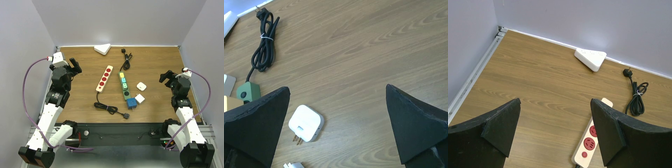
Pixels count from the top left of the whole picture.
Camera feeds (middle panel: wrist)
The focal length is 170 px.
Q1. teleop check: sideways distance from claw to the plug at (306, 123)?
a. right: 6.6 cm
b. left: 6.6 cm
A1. b. left: 6.6 cm

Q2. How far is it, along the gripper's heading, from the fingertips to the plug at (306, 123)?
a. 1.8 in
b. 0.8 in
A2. a. 1.8 in

